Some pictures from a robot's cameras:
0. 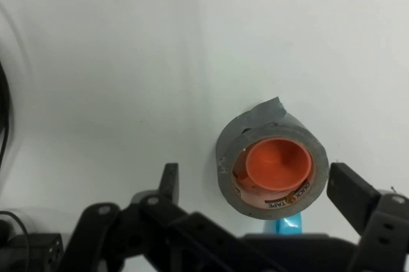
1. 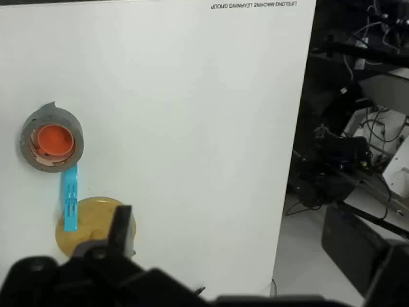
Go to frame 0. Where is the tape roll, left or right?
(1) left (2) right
2
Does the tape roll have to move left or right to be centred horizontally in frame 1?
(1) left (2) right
2
